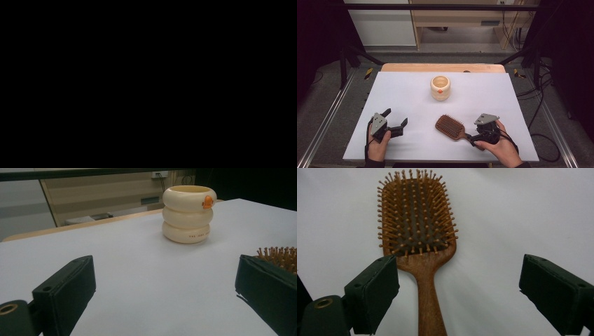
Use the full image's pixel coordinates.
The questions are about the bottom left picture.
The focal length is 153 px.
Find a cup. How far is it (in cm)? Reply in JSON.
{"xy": [189, 213], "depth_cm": 27.7}
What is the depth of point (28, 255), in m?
0.29
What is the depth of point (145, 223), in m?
0.42
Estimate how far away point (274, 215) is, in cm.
44.5
